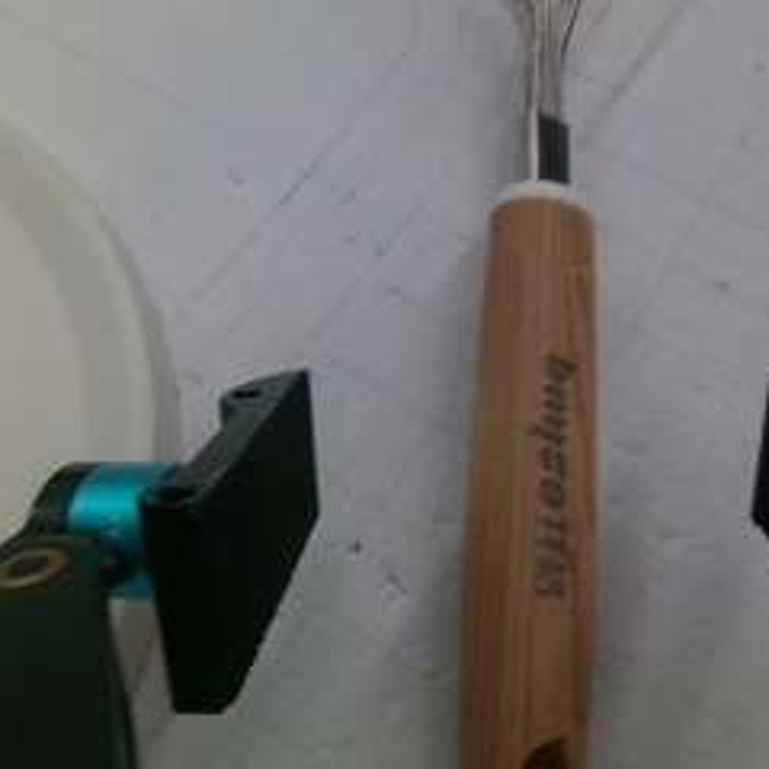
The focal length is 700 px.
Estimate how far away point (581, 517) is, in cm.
11.5
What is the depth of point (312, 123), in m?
0.174
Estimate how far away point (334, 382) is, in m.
0.144
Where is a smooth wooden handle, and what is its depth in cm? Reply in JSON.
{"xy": [530, 466], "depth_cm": 11.6}
